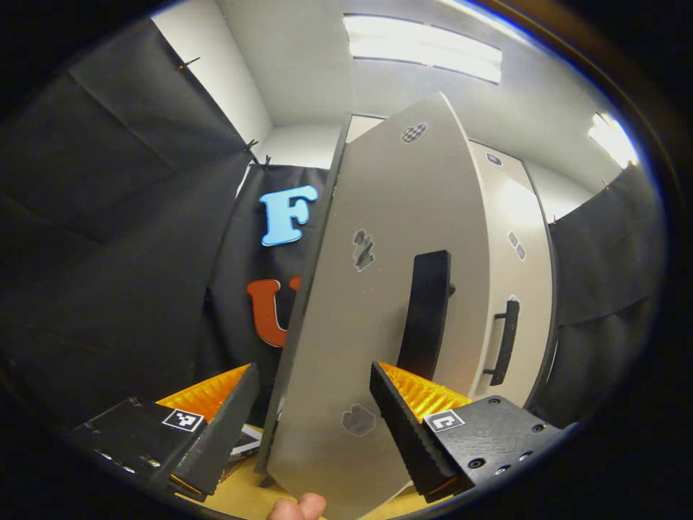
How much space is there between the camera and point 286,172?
1.105m

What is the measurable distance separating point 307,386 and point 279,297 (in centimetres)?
71.3

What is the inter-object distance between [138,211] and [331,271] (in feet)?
1.897

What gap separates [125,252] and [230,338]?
0.610 m

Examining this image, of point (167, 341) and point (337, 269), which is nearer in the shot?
point (337, 269)

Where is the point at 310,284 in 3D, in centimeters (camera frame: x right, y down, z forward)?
(-5.5, 4.2, 35.4)

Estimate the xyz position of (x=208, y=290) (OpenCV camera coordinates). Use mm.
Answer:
(-582, 147, 860)

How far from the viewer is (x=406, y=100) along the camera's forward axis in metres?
1.280

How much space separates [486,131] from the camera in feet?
4.340

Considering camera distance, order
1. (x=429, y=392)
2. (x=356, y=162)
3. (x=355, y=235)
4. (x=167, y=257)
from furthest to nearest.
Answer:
(x=167, y=257) → (x=356, y=162) → (x=355, y=235) → (x=429, y=392)

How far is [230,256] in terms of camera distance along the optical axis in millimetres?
936

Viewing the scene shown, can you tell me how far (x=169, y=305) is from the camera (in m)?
0.614

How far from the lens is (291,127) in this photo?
167.7cm

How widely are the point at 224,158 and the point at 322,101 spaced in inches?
45.15

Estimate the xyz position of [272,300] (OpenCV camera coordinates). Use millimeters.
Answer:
(-312, 197, 945)

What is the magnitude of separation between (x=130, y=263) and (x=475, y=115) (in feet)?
7.091

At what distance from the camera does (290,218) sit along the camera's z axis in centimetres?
102.6

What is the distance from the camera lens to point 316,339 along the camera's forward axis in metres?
0.306

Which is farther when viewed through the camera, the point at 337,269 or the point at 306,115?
the point at 306,115

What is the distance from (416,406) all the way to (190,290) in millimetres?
904

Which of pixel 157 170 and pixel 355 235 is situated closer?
pixel 355 235

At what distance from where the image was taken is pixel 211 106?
1.849 feet

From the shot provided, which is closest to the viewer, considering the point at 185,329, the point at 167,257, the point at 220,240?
the point at 167,257
